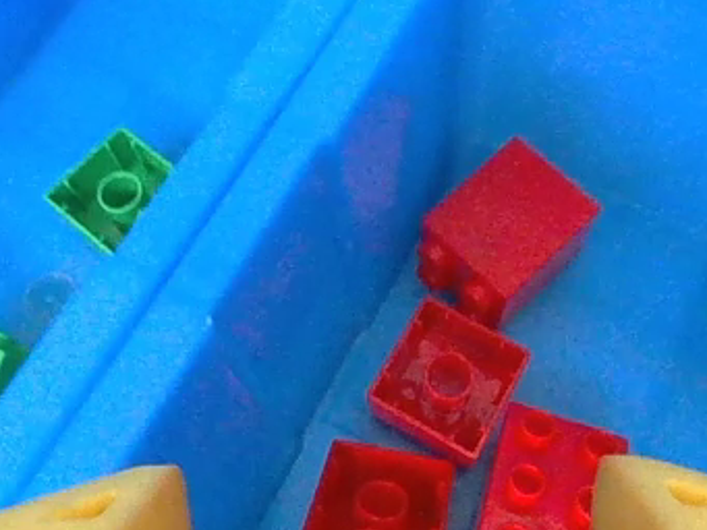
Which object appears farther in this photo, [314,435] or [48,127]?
[48,127]

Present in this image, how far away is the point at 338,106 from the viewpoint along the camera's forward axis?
142 millimetres

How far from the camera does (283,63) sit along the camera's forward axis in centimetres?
14.5

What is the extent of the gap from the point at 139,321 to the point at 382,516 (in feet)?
0.272

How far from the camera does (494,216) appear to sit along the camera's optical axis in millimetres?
217

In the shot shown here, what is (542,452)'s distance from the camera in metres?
0.196

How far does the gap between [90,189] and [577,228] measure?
5.52 inches

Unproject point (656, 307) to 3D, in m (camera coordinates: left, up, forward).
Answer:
(-0.090, -0.012, 0.238)

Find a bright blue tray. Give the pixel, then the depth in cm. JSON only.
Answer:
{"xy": [322, 50], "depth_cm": 14.6}

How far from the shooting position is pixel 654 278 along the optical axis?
0.791 ft

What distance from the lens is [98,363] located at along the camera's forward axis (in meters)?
0.126

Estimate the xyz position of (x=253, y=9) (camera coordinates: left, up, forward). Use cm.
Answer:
(3.2, 8.4, 25.9)

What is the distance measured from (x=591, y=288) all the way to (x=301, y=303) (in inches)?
4.33

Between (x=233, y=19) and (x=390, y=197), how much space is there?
0.367 ft

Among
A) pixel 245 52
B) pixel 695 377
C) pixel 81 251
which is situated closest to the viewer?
pixel 695 377

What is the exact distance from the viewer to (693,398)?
22.8cm

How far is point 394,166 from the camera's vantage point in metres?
0.186

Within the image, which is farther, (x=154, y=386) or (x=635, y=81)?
(x=635, y=81)
